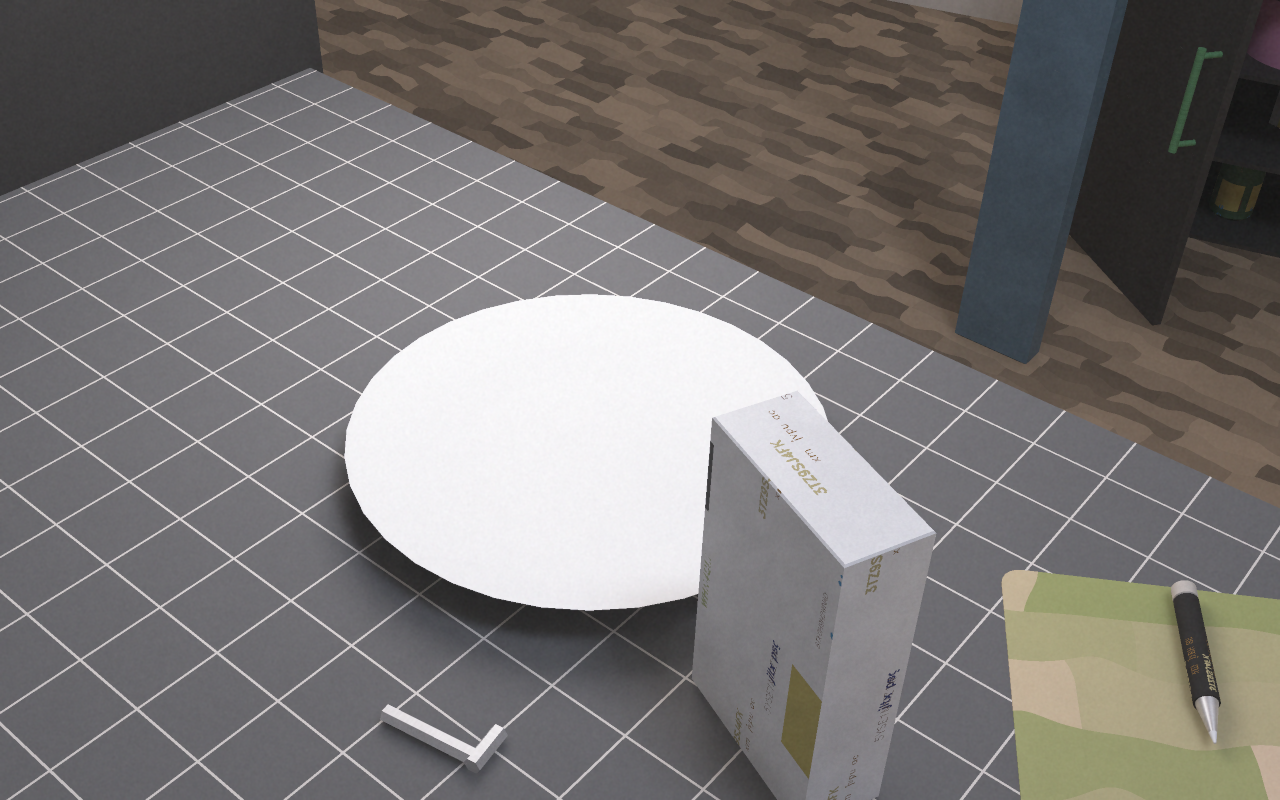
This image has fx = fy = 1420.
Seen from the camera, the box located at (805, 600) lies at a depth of 50.9 centimeters.
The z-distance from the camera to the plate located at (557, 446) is 74.8 centimeters.
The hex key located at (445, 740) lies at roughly 59.3 centimeters from the camera.
